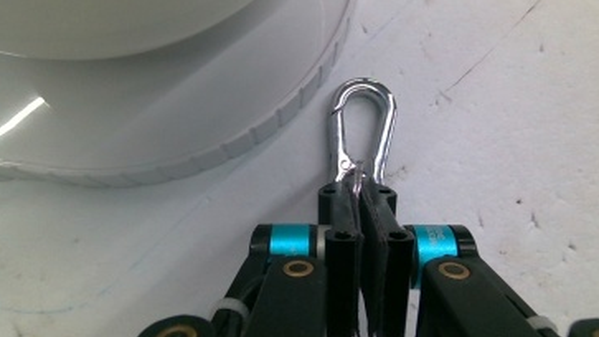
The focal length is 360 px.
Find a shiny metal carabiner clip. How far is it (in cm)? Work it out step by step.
Pixel: (358, 88)
Endpoints: (330, 128), (391, 131)
Apparent size = sqrt((391 - 330)^2 + (131 - 128)^2) = 61 px
Actual size ≈ 2.1 cm
Depth = focal length * actual size / apparent size = 360 * 2.1 / 61 = 12.4 cm
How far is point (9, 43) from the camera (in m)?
0.104
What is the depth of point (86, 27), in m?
0.106
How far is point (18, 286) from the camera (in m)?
0.107
